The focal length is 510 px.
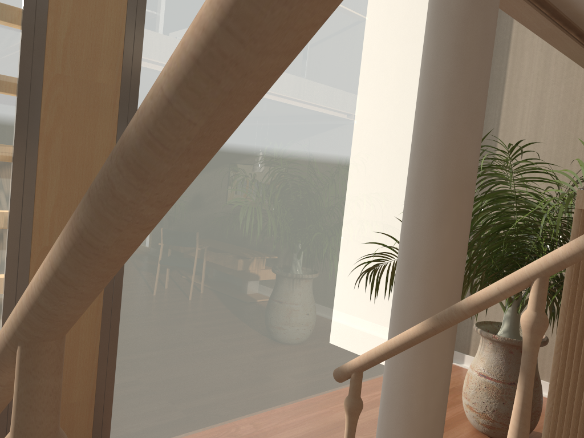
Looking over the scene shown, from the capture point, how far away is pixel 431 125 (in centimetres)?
145

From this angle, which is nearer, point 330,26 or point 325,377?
point 330,26

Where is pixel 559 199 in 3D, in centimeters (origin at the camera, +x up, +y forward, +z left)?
(10, 259, -137)

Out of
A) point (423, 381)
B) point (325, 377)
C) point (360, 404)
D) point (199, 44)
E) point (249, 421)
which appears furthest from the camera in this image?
point (325, 377)

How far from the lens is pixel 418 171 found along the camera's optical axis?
1480 mm

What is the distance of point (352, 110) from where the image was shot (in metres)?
3.74

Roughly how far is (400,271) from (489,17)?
768 mm

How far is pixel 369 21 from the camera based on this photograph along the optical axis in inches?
148

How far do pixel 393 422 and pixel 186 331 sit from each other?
68.3 inches

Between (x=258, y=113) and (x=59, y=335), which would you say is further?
(x=258, y=113)

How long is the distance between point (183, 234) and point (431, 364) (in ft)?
5.84

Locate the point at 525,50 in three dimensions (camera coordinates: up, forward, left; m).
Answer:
(1.52, 4.58, -2.11)

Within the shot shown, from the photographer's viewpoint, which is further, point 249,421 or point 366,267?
point 366,267

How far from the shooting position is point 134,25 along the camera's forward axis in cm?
253

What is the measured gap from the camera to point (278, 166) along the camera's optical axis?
131 inches

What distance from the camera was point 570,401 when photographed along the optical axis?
1.29 metres

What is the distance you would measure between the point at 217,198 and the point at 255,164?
349 millimetres

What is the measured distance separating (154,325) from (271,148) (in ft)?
4.27

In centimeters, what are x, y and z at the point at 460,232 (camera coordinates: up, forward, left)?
(-4, 146, -49)

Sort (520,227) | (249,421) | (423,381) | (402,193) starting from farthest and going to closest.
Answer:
1. (402,193)
2. (249,421)
3. (520,227)
4. (423,381)

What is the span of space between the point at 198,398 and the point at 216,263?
0.84 m

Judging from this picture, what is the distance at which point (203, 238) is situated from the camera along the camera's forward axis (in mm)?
2988

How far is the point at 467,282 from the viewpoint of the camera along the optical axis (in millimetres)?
3286
